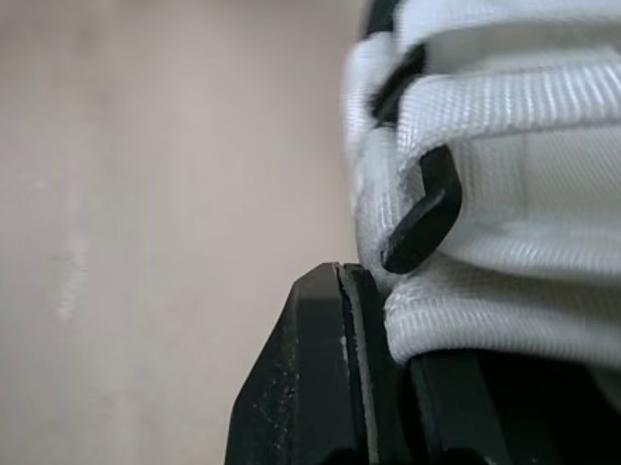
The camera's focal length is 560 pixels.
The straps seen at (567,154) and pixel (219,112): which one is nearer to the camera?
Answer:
the straps seen at (567,154)
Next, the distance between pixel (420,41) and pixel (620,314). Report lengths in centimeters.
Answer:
4.4 centimeters
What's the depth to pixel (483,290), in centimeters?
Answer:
6.5 centimeters
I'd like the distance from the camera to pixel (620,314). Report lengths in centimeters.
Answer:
6.3 centimeters
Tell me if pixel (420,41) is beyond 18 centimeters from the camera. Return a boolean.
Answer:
false
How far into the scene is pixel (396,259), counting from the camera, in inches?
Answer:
2.7 inches
